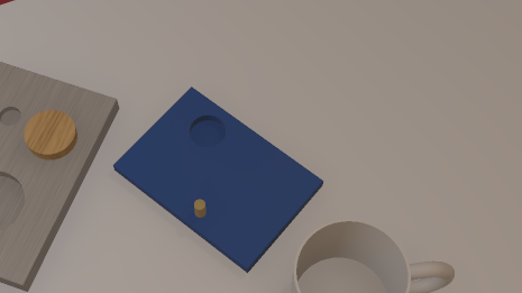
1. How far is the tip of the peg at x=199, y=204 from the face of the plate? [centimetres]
1.4 cm
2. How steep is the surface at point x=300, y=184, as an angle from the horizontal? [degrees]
0°
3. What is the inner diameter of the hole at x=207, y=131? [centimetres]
2.7 cm
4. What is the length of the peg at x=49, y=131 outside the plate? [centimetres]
0.8 cm
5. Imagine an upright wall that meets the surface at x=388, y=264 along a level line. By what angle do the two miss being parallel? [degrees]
1°
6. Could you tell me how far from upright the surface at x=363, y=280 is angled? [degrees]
90°
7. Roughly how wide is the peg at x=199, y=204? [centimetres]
0.8 cm
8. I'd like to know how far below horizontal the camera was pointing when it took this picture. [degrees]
62°
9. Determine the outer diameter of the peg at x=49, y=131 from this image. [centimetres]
3.6 cm
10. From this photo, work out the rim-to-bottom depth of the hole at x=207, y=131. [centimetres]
0.7 cm
